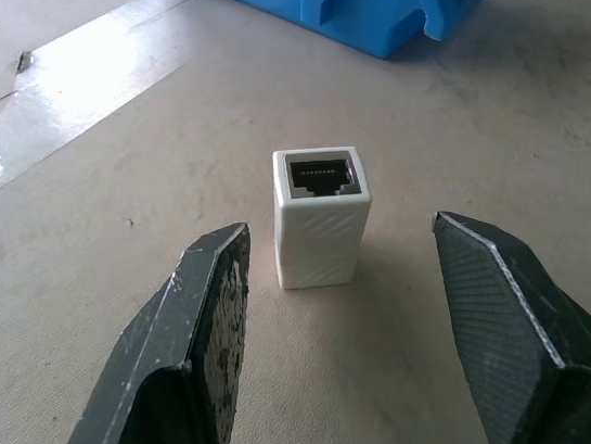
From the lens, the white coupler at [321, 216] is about 9.5 centimeters away.
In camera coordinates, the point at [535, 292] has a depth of 6.5 centimeters.
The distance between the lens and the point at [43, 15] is 20.4 centimeters.
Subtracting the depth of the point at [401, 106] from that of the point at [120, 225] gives -3.7 centimeters.
